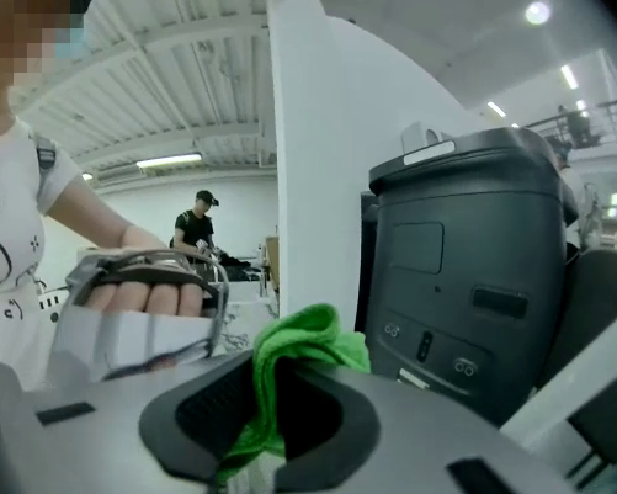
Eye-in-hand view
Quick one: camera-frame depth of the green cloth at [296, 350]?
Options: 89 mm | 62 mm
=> 89 mm
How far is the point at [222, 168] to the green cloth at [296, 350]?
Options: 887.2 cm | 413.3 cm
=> 413.3 cm
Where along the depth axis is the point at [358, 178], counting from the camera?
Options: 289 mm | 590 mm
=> 590 mm
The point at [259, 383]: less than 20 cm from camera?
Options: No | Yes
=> Yes
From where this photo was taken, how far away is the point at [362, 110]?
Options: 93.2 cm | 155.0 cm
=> 155.0 cm
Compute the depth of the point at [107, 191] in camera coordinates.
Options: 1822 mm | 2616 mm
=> 2616 mm
